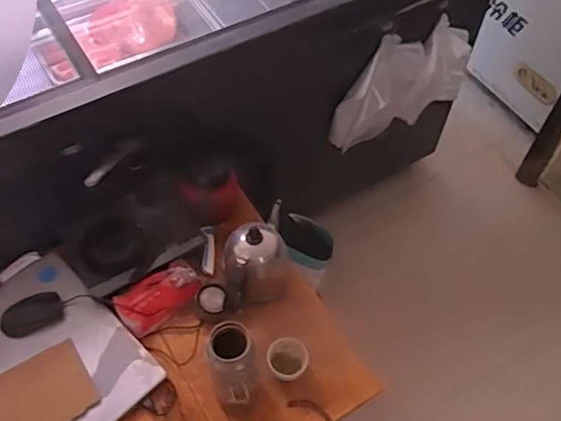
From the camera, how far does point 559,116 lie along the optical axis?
70.42 inches

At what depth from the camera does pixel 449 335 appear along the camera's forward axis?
167.3 centimetres

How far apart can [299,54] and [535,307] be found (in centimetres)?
109.8

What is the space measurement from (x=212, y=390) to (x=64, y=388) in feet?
0.847

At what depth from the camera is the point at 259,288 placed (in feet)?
3.571

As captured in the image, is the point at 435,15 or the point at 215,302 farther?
the point at 435,15

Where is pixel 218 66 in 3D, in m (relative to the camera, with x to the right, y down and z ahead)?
(-0.113, -0.263, 1.036)

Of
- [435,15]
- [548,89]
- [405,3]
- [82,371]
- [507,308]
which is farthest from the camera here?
[548,89]

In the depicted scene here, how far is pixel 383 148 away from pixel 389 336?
564mm

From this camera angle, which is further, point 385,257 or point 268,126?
point 385,257

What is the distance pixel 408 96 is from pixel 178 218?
2.198 ft

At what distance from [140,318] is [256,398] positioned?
0.865 feet

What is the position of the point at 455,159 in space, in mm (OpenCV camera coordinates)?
(645, -186, 2067)

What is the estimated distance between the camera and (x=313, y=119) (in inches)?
52.65

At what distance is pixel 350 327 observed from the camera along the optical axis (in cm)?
165.0

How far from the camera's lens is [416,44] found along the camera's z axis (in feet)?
4.477

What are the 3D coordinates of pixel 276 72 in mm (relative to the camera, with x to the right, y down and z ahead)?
(-8, -276, 1132)

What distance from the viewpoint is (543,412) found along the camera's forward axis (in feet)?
5.041

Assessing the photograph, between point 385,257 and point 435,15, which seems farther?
point 385,257

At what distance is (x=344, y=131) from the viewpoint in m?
1.372

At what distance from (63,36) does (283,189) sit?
1383 mm

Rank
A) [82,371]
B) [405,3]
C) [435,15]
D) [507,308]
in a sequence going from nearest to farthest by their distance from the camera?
[82,371] < [405,3] < [435,15] < [507,308]

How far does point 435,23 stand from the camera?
1.366 m
